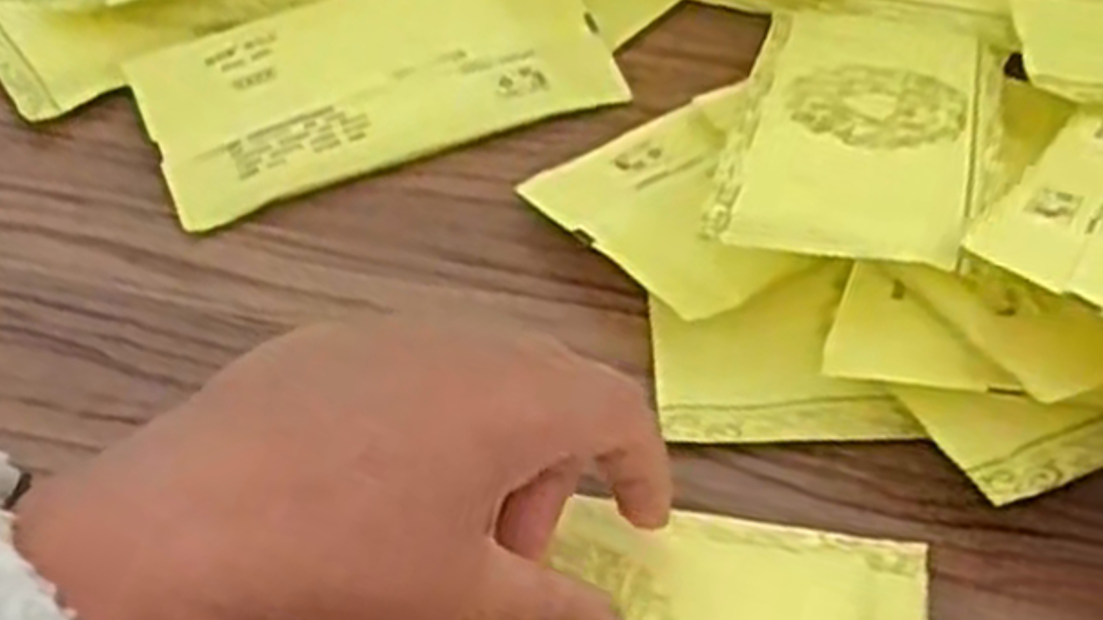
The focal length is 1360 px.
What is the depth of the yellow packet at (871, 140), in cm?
44.6
